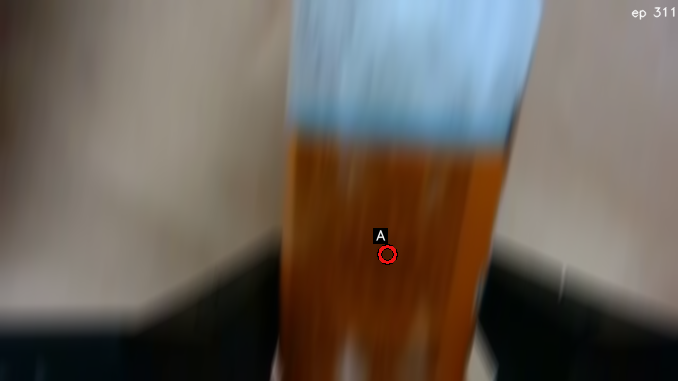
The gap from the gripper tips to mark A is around 4 cm.
